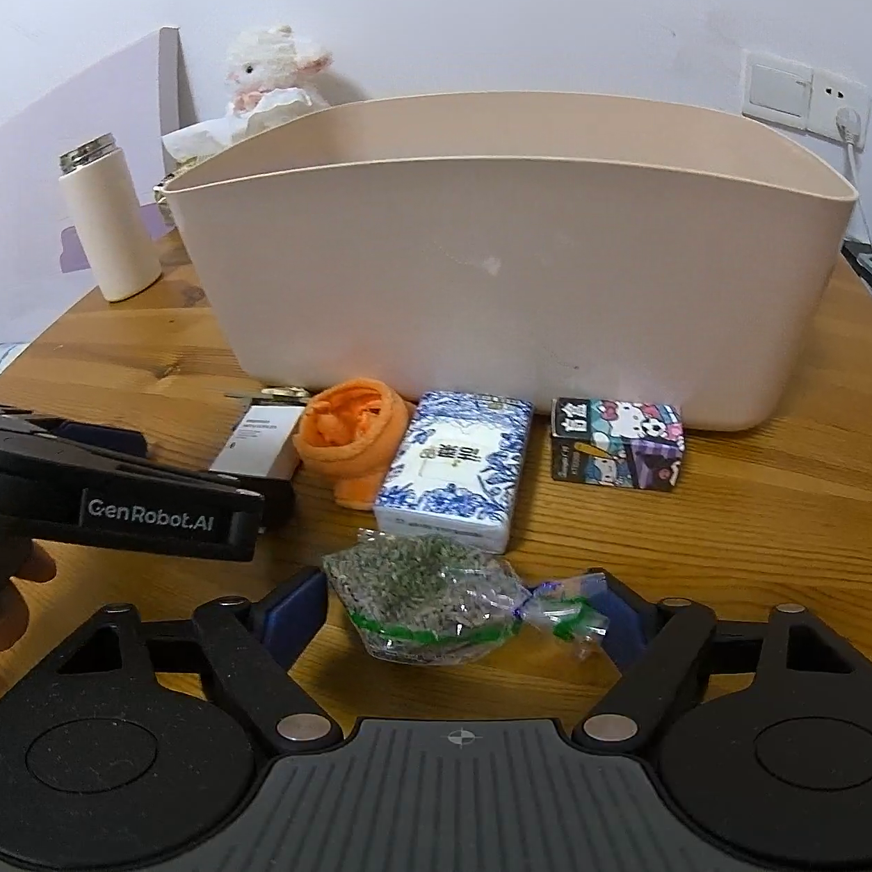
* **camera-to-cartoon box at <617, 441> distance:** 0.19 meters
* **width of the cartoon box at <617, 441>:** 0.03 meters
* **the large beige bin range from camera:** 0.17 meters
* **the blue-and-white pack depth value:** 0.18 meters
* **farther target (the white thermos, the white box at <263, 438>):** the white thermos
